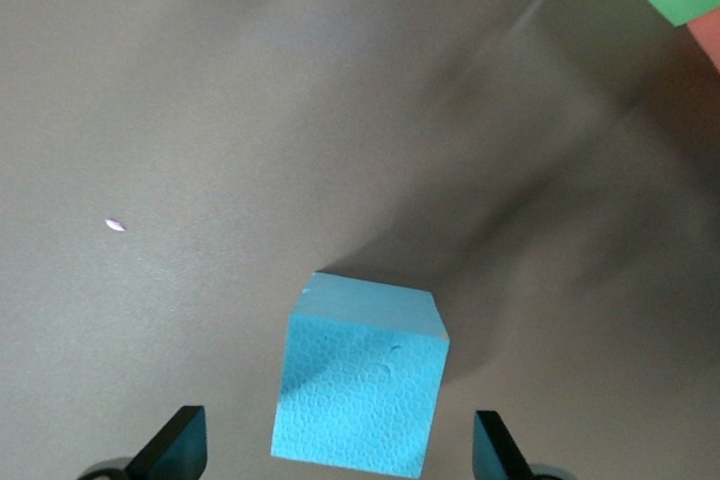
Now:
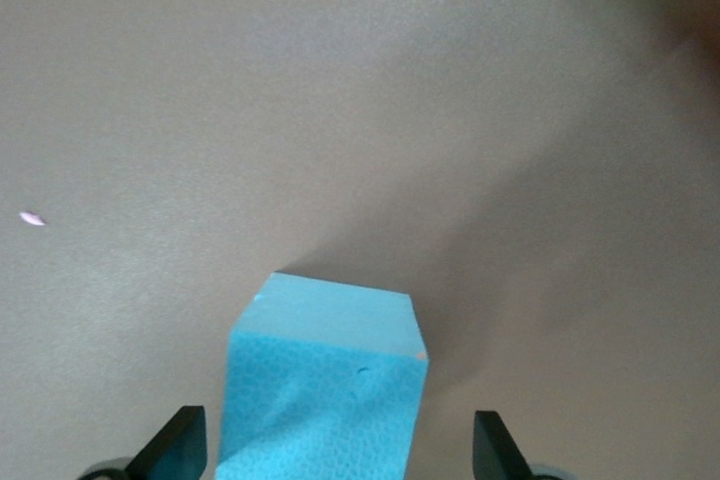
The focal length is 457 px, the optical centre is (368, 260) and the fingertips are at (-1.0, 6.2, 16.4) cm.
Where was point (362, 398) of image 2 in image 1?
[395, 371]
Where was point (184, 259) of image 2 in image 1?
[239, 260]
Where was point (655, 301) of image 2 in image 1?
[646, 302]
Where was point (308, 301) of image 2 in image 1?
[347, 294]
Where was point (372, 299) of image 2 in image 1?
[400, 294]
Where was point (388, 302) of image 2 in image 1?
[413, 296]
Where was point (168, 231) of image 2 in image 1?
[226, 236]
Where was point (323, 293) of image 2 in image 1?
[359, 289]
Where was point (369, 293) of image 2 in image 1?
[397, 290]
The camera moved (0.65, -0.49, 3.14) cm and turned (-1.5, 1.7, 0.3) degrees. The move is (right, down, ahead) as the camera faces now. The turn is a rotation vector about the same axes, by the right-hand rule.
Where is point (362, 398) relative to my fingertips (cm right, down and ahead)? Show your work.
Same point in image 1: (395, 371)
Lens distortion: small
With the camera's turn undone = (395, 371) rotated by (1.5, -1.7, -0.3) degrees = (382, 358)
Parallax in y = 358 - 398 = -40 px
Pixels from centre = 358 - 260 = 98 px
Depth = (focal length · move down - pixels from centre · move ahead) / parallax = (457 · (-0.49) - 98 · 3.14) / (-40) = (-223.93 - 307.72) / (-40) = -531.65 / (-40) = 13.3 cm
Right of the camera = (x - centre x) · depth / focal length = (362 - 368) · 13.3 / 457 = -0.2 cm
Down from the camera = (y - centre y) · depth / focal length = (398 - 260) · 13.3 / 457 = 4.0 cm
From the fingertips = (right, down, depth) - fingertips = (-0.2, 4.0, 13.3) - (-1.0, 6.2, 16.4) = (0.8, -2.2, -3.1) cm
Between the fingers? no
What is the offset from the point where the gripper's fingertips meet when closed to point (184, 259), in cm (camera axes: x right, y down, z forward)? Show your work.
Same point in image 1: (239, 260)
Lens distortion: small
With the camera's turn undone = (239, 260) rotated by (1.5, -1.7, -0.3) degrees = (224, 249)
Parallax in x = 224 - 184 = 40 px
Pixels from centre = 224 - 368 = -144 px
Depth = (focal length · move right - pixels from centre · move ahead) / parallax = (457 · 0.65 - (-144) · 3.14) / 40 = (297.05 - (-452.16)) / 40 = 749.21 / 40 = 18.7 cm
Right of the camera = (x - centre x) · depth / focal length = (184 - 368) · 18.7 / 457 = -7.5 cm
Down from the camera = (y - centre y) · depth / focal length = (259 - 260) · 18.7 / 457 = 0.0 cm
From the fingertips = (right, down, depth) - fingertips = (-7.5, 0.0, 18.7) - (-1.0, 6.2, 16.4) = (-6.5, -6.2, 2.3) cm
Between the fingers? no
